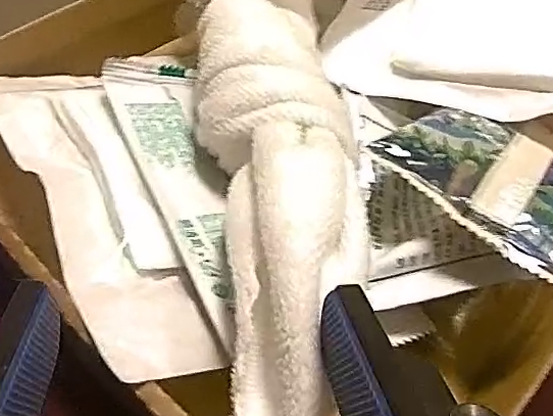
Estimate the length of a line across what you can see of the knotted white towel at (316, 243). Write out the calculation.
Actual size ~ 3.5 cm
Endpoints: (227, 249), (368, 240)
Size in pixels = sqrt((368 - 227)**2 + (249 - 240)**2) = 141 px
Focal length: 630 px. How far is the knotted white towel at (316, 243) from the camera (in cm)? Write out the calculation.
Depth = focal length * actual size / size in pixels = 630 * 3.5 / 141 = 15.6 cm
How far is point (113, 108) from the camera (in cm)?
20.0
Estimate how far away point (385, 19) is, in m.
0.220
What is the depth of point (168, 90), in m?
0.210
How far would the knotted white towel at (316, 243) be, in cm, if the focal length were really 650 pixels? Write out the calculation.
Depth = focal length * actual size / size in pixels = 650 * 3.5 / 141 = 16.1 cm
